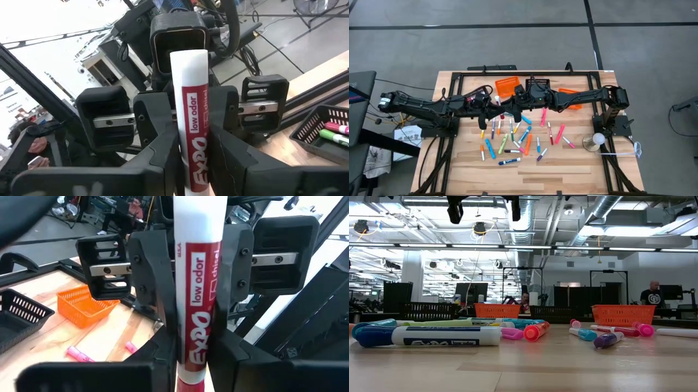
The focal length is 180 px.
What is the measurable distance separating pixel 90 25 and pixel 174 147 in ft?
15.680

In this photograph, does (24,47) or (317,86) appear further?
(24,47)

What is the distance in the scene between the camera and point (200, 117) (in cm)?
8.5

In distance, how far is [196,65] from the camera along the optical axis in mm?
78

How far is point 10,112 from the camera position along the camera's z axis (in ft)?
11.572

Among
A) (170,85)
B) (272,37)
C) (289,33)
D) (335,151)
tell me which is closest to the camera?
(170,85)

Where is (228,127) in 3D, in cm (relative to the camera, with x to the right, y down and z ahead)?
(4.3, 2.3, 14.4)

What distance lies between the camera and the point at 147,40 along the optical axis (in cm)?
20.6

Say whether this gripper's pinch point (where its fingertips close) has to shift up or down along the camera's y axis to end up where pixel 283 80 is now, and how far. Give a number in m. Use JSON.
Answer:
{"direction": "up", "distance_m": 0.035}

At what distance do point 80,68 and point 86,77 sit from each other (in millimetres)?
228

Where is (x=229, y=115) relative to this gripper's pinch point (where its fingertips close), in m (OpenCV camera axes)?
(0.034, -0.005, 0.034)

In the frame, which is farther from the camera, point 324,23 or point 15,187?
point 324,23

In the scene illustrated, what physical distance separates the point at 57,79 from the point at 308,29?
14.599ft

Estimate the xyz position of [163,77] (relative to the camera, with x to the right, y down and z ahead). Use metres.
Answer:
(-0.010, -0.020, 0.163)

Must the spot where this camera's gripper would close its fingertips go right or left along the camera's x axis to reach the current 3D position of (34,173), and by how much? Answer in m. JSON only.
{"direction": "left", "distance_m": 0.039}

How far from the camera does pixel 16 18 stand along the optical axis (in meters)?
3.110

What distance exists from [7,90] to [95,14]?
8.014 feet

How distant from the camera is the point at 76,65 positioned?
148.82 inches

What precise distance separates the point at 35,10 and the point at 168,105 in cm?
448.2

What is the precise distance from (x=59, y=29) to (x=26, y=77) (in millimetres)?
4054

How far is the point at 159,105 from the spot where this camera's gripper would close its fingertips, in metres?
0.041

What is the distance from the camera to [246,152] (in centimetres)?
6.8

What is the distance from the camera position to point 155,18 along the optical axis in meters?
0.156

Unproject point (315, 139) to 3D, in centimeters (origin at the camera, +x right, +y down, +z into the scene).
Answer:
(30.7, 8.9, 38.3)

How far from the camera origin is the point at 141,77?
4.109 meters

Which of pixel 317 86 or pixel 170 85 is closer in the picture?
pixel 170 85

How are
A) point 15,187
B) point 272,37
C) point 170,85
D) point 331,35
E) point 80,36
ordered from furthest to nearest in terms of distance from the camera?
point 80,36 → point 272,37 → point 331,35 → point 170,85 → point 15,187
